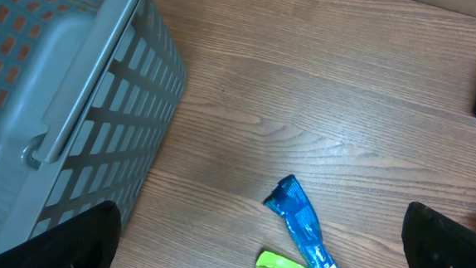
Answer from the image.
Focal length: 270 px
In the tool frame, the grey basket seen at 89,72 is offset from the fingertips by 9.4 cm to the left, 3.1 cm up and 7.6 cm forward.
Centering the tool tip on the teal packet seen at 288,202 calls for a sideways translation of 4.3 cm to the right.
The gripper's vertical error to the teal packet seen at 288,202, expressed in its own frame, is 19.7 cm down.
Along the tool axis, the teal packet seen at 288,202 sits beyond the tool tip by 22.0 cm.
